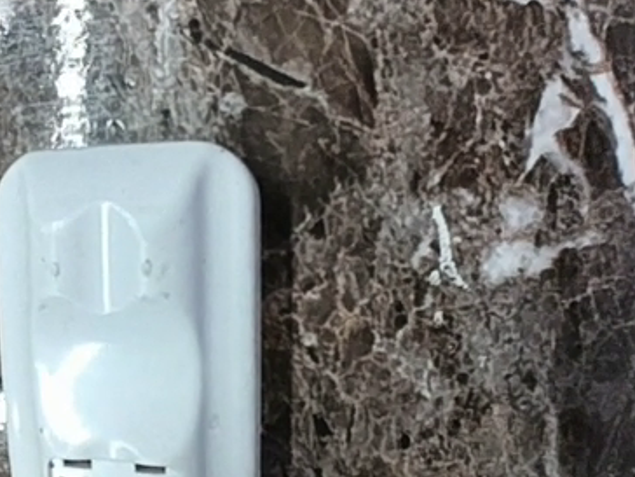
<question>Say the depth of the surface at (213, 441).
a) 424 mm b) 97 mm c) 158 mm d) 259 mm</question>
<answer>b</answer>
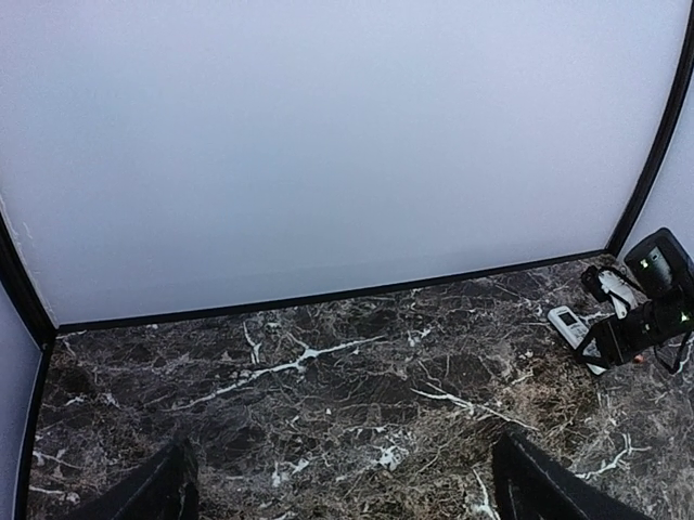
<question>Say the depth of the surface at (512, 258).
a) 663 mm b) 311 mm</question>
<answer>a</answer>
